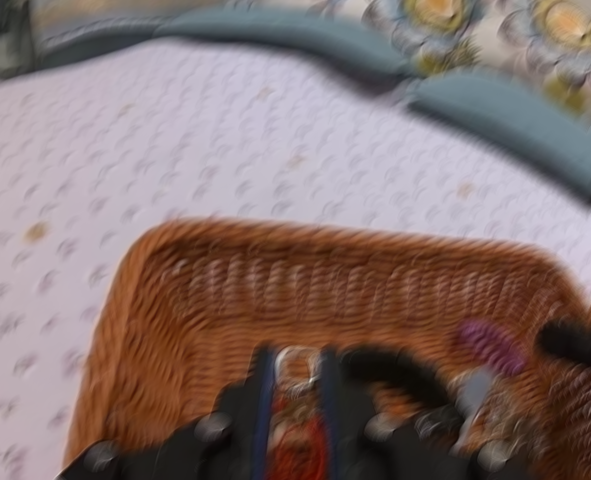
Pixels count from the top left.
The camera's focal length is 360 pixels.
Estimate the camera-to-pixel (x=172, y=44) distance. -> Roughly 30.5 inches from the viewpoint.
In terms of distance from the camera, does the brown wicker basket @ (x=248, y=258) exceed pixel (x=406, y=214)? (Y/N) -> N
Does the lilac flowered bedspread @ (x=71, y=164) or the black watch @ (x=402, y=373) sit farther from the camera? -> The lilac flowered bedspread is farther.
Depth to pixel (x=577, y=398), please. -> About 6.5 inches.
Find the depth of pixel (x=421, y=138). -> It's roughly 20.8 inches from the lens.
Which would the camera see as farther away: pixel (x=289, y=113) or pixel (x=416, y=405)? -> Pixel (x=289, y=113), it's more distant.
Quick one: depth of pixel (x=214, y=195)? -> 12.6 inches.
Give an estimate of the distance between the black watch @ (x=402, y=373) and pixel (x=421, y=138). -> Roughly 17.7 inches.
